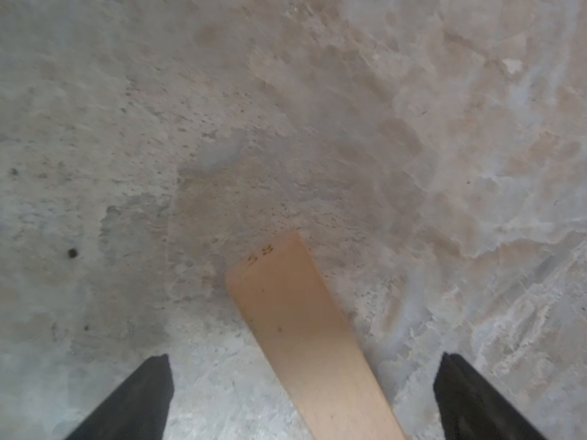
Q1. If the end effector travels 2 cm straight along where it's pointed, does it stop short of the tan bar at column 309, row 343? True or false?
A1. False

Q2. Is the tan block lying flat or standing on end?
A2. Lying flat

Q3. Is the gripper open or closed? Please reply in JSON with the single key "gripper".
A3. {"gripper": "open"}

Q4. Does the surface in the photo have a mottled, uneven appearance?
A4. Yes, the surface is mottled and uneven in colour.

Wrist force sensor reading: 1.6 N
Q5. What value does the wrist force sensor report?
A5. The wrist force sensor reports 1.6 N.

